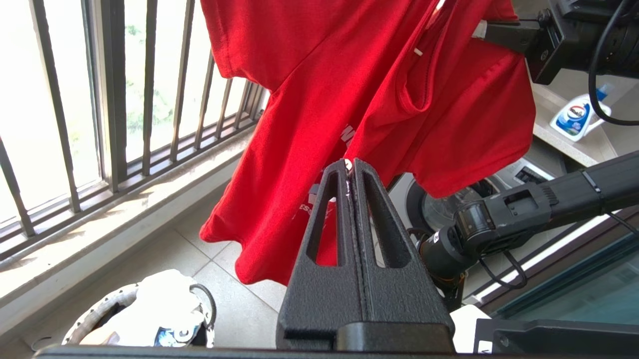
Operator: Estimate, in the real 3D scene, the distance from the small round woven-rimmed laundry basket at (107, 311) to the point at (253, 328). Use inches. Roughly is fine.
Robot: Somewhere around 21 in.
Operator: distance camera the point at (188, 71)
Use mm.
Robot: Close to 1094 mm.
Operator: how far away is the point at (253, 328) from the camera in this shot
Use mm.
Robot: The depth is 1278 mm.
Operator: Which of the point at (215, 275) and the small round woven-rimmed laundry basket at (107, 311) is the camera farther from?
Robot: Farther: the point at (215, 275)
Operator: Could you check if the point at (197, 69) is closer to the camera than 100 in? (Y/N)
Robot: Y
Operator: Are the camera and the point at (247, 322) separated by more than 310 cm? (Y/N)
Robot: N
